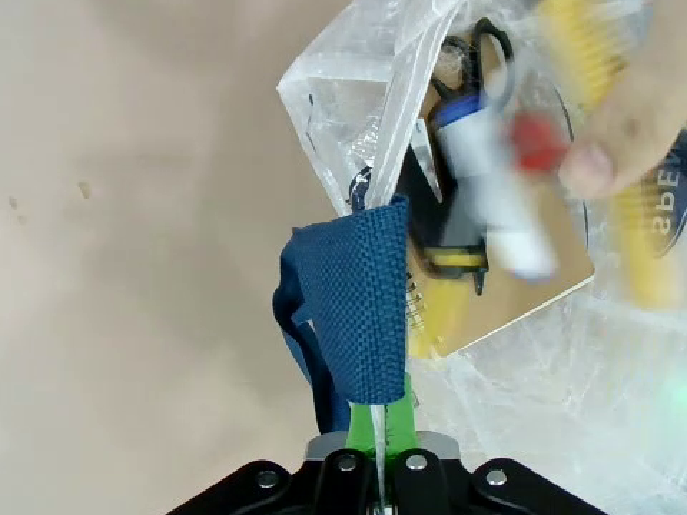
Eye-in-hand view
**Not the pixel distance, the real one: how far is the surface at (228, 468) from the surface at (178, 196)? Reply in plain English.**
Straight-line distance, the surface at (228, 468) to the surface at (178, 196): 21.4 centimeters.

**Not the pixel distance, the real one: how far is the surface at (126, 37) from the surface at (301, 223)? Reply in plain English.**
Straight-line distance, the surface at (126, 37) to the surface at (301, 223): 18.7 centimeters.

**Not the pixel distance, the real one: how far is the surface at (560, 514) from the surface at (395, 221)? Reply in plain English.**
Straight-line distance, the surface at (560, 514) to the surface at (395, 221): 7.1 centimeters.

**How far away from the viewer does the surface at (205, 60) sit? Use a full sentence.**
The camera sees the surface at (205, 60) at a depth of 33.8 centimeters.

**Quick one: depth of the surface at (301, 223)? Use a full sentence.**
The distance from the camera to the surface at (301, 223) is 37.0 centimeters.

**Depth to the surface at (560, 514), please. Use a full sentence.**
The range from the camera to the surface at (560, 514) is 8.5 centimeters.

**Determine whether the surface at (126, 37) is located at a distance greater than 20 centimeters from the camera. Yes or no?**
Yes.

